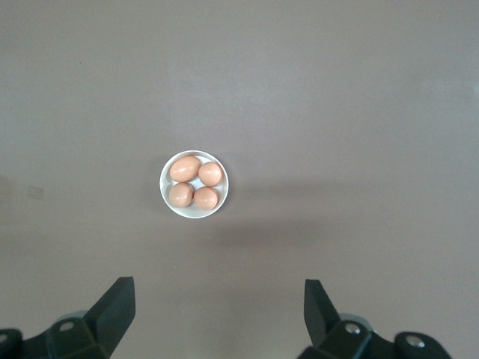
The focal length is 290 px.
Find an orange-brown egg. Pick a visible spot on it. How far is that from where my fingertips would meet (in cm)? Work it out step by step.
Where the fingertips would meet: at (222, 286), depth ~ 16.4 cm
Orange-brown egg: at (180, 196), depth ~ 50.0 cm
Forward = object depth - fingertip depth = 50.0 - 16.4 = 33.6 cm
Right of the fingertips ~ -9.4 cm
Down from the fingertips ~ -3.3 cm
Total distance = sqrt(forward**2 + right**2 + down**2) = sqrt(33.6**2 + (-9.4)**2 + (-3.3)**2) = 35.0 cm
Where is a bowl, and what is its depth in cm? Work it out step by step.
Pixel: (191, 211)
Edge pixels: (159, 184), (228, 184)
Span in the image = 228 - 159 = 69 px
Actual span ~ 12.2 cm
Distance = focal length * actual span / span in the image = 290 * 12.2 / 69 = 51.3 cm
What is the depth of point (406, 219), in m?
0.548
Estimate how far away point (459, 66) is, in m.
0.509
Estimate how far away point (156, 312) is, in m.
0.583
